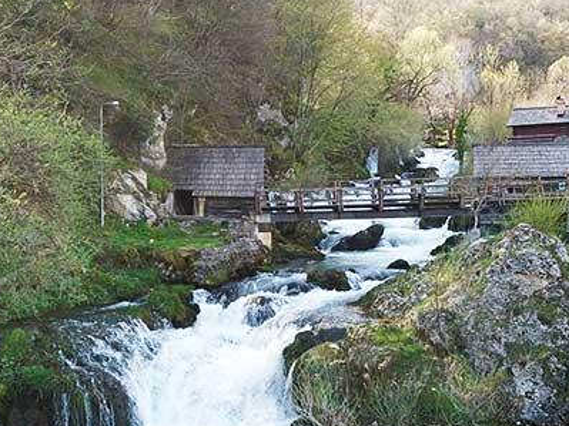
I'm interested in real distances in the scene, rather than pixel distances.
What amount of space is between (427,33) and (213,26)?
80.7ft

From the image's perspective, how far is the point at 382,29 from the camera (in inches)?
2826

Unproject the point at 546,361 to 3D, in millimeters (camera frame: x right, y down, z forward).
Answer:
(5420, 3065, 17205)

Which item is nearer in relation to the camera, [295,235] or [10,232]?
[10,232]

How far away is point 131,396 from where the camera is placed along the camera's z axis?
19666 mm

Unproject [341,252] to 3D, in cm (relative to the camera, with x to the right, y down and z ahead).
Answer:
(234, 163, 3501)

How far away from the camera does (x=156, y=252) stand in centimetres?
2775

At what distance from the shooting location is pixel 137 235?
29690 millimetres

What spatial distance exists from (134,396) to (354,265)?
13.1m

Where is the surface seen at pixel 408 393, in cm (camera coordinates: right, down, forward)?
(245, 358, 1670)

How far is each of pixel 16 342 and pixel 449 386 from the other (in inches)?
374

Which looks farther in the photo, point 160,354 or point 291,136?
point 291,136

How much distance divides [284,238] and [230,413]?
16.1 meters

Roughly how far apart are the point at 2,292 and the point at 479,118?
1562 inches

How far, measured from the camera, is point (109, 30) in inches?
1443

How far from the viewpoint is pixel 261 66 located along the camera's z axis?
42574 millimetres

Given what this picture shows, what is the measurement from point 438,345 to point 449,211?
1443 centimetres

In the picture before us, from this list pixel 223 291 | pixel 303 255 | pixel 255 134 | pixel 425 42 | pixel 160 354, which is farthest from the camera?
pixel 425 42

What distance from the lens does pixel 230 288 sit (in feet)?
87.2

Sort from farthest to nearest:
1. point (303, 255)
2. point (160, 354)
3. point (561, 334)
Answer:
point (303, 255) > point (160, 354) > point (561, 334)

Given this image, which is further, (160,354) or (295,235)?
(295,235)

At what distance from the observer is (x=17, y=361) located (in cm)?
1895

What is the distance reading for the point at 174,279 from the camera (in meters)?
27.1
